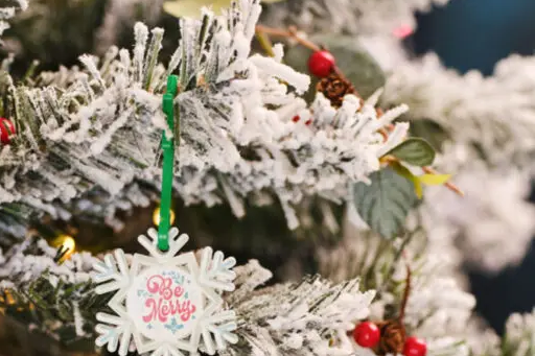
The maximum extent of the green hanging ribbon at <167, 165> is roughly 9 centimetres.
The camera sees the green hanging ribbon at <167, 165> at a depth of 54 centimetres.
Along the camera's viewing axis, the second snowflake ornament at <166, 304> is 54 centimetres out.
